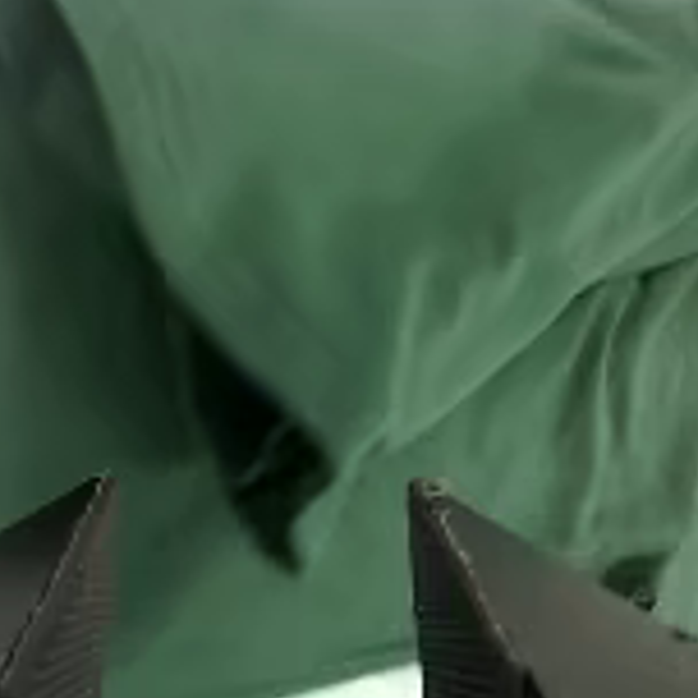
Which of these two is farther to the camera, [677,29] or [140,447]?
[677,29]

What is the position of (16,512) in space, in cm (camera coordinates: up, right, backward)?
(-4.1, -8.3, -27.0)

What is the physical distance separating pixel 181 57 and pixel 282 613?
0.179m

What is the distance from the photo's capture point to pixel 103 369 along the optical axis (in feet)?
0.923

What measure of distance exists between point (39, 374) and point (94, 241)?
3.6 centimetres

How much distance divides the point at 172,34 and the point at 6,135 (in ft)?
0.175

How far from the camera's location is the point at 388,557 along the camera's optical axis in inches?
15.38

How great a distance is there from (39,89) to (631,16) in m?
0.260

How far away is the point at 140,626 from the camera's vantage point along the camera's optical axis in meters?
0.311

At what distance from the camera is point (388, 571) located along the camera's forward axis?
39.3cm

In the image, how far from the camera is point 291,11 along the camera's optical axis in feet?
0.989

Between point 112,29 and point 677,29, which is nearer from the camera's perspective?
point 112,29

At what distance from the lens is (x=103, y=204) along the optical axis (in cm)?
27.0

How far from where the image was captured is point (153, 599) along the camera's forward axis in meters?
0.313

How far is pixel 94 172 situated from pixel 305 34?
78 mm

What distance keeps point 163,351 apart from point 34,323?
4.2cm

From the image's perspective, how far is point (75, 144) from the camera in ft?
0.853

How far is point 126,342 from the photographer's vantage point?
0.285m

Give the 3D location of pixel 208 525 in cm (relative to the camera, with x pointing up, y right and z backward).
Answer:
(-5.2, -4.1, -32.2)

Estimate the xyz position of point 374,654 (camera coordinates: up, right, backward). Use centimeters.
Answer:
(-11.0, 0.9, -40.0)

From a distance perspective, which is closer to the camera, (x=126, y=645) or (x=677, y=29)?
(x=126, y=645)
